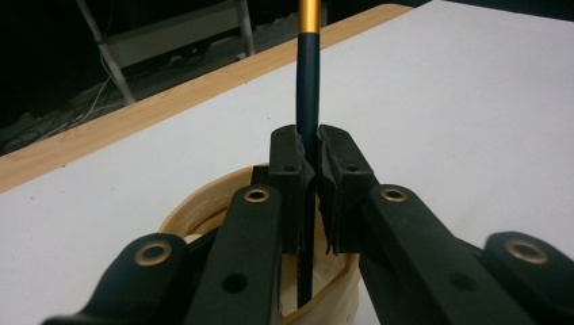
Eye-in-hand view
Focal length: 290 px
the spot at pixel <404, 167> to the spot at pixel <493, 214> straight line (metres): 0.07
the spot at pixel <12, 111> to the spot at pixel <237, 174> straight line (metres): 1.88
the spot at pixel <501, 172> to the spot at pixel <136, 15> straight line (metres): 1.85
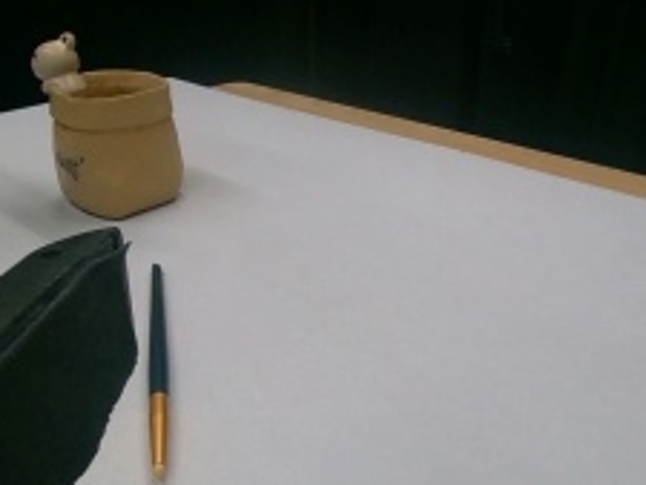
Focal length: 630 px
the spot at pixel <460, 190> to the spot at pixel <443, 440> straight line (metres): 0.24
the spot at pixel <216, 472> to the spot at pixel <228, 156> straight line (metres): 0.31
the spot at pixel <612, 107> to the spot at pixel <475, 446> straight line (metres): 1.88
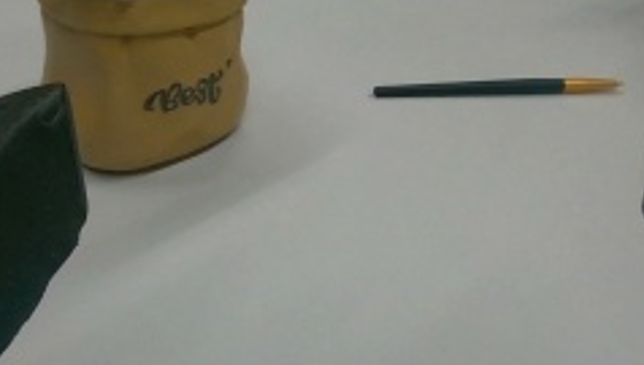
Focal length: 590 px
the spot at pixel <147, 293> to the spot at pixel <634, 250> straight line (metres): 0.18
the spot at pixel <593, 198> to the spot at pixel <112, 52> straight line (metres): 0.20
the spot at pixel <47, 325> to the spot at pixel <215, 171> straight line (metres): 0.09
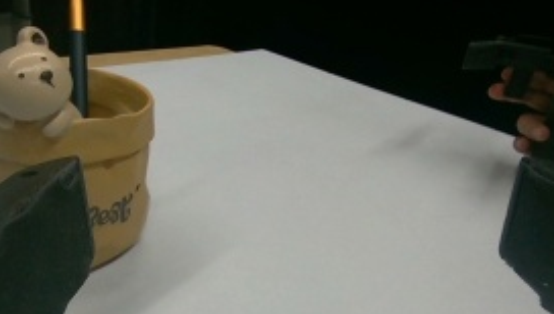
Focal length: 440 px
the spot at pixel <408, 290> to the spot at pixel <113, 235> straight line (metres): 0.16
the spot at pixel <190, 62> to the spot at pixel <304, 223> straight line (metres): 0.37
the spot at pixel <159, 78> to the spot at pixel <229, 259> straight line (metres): 0.32
